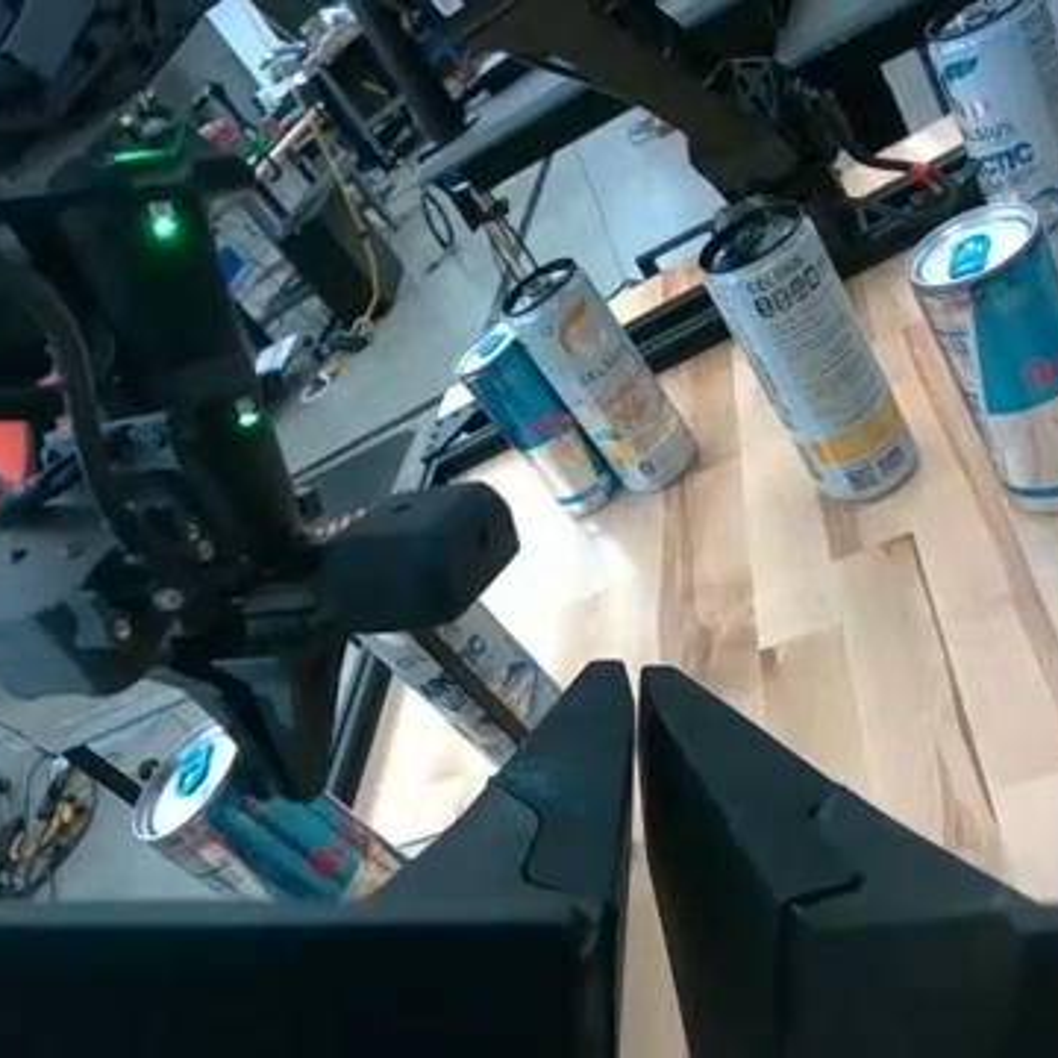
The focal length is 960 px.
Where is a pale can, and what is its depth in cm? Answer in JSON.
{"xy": [768, 274], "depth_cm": 43.6}
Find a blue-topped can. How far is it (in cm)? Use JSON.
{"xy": [985, 277], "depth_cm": 36.5}
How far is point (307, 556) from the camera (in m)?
0.299
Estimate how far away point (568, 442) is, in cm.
63.4
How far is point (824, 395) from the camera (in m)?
0.473
